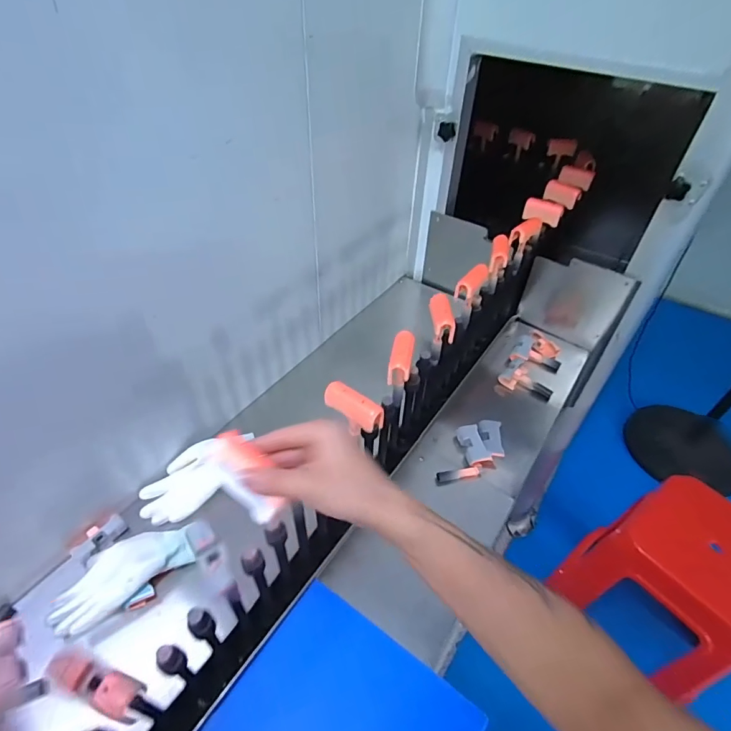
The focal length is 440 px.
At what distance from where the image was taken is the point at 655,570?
983 millimetres

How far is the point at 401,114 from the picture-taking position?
2.959 feet

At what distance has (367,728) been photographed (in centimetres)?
55.1

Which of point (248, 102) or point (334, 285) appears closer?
point (248, 102)

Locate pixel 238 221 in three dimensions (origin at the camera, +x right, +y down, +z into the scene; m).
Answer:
(-0.196, -0.221, 0.676)

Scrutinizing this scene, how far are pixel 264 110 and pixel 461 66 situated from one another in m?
0.43

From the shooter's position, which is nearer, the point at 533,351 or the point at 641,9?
the point at 641,9

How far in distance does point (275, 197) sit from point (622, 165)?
1079mm

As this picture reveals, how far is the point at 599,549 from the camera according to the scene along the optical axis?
3.752 feet

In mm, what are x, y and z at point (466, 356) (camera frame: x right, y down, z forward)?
(214, -20, 939)

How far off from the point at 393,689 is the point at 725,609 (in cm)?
77.5

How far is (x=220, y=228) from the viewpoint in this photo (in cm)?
66.8

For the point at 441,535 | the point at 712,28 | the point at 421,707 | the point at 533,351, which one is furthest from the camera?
the point at 533,351

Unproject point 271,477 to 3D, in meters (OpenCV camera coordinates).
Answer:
(-0.074, 0.089, 0.347)

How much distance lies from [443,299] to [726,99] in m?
0.49

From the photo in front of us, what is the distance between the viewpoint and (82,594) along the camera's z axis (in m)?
0.59

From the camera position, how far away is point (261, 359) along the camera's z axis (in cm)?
83.4

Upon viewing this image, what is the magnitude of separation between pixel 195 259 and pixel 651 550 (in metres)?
1.12

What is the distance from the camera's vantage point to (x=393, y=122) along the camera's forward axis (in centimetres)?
90.6

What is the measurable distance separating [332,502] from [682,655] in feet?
3.64

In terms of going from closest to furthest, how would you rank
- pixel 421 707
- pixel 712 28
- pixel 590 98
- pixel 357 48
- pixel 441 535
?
pixel 441 535, pixel 421 707, pixel 712 28, pixel 357 48, pixel 590 98

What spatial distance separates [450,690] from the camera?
1.822 feet

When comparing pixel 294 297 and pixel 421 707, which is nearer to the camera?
pixel 421 707
